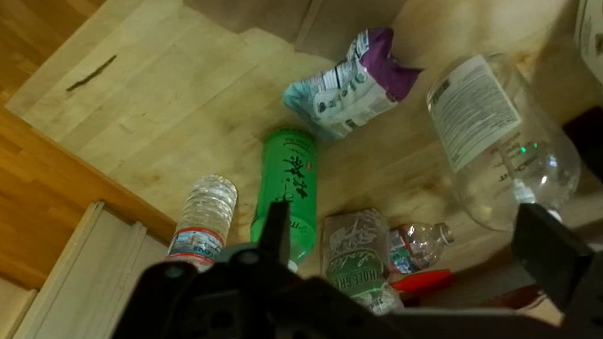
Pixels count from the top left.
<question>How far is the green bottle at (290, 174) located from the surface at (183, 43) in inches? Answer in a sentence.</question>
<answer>I'd say 7.0 inches.</answer>
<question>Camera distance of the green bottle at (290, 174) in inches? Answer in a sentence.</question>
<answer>I'd estimate 17.1 inches.</answer>
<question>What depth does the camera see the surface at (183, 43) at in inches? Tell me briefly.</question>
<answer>Estimated at 17.4 inches.</answer>
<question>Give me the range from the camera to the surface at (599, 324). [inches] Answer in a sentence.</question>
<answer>That's 3.2 inches.</answer>
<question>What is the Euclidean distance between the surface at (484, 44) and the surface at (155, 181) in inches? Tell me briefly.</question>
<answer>About 17.2 inches.</answer>
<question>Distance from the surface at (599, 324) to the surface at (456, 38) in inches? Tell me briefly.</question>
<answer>Somewhere around 15.4 inches.</answer>
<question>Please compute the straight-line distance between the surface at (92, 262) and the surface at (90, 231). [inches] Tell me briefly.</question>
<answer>Roughly 5.5 inches in a straight line.</answer>
